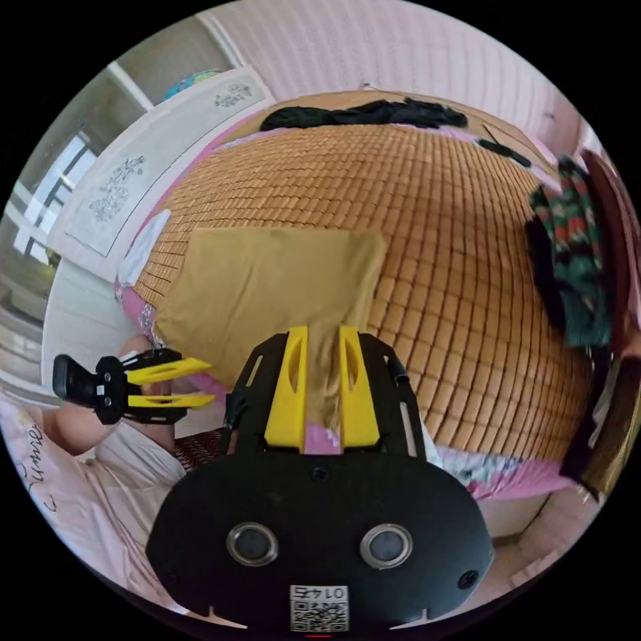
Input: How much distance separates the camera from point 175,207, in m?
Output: 0.543 metres
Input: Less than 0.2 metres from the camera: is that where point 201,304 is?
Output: no
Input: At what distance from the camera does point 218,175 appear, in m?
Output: 0.519 metres
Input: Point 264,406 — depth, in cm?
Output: 6.9 centimetres
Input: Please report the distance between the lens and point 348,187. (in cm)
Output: 33.0 centimetres
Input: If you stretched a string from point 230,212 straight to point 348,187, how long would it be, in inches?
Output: 11.9 inches
